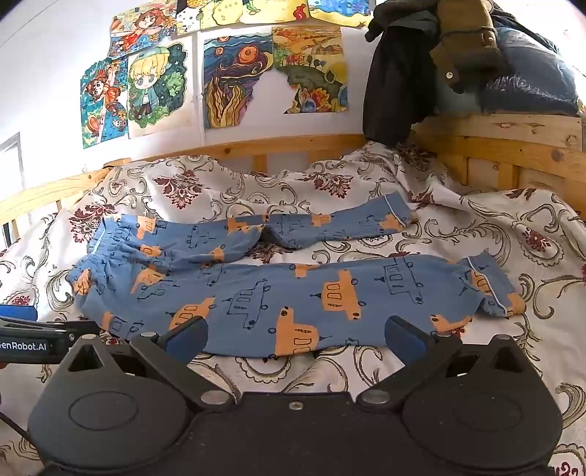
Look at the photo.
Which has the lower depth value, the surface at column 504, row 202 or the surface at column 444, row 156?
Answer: the surface at column 504, row 202
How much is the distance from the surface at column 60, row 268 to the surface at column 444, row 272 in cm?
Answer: roughly 58.8 centimeters
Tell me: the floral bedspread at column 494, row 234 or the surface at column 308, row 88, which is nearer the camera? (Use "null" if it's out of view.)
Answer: the floral bedspread at column 494, row 234
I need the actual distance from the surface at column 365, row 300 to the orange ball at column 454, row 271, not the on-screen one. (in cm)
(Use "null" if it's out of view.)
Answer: null
